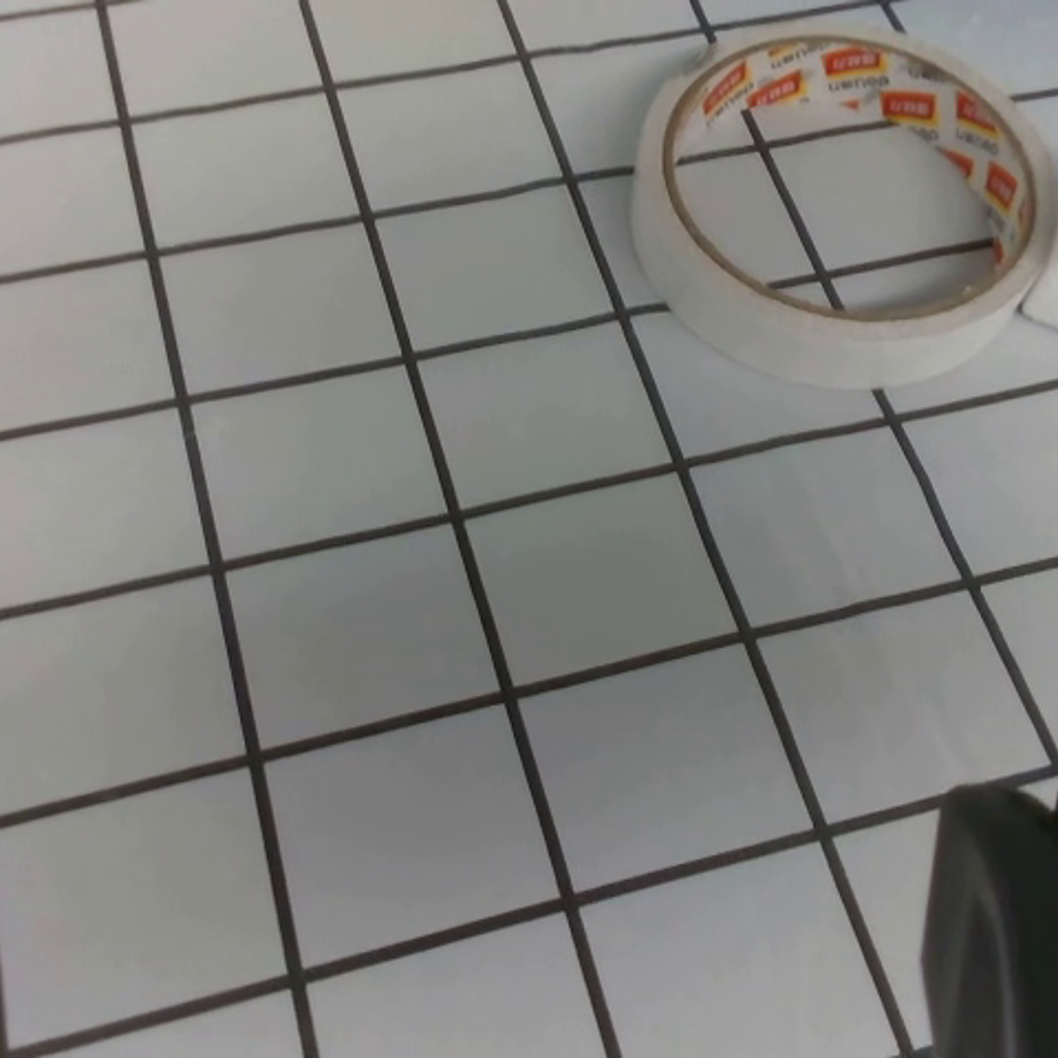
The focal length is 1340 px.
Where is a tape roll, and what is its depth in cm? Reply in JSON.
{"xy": [895, 78], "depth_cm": 36.5}
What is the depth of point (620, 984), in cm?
25.1
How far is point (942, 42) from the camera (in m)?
0.393
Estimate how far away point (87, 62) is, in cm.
36.1
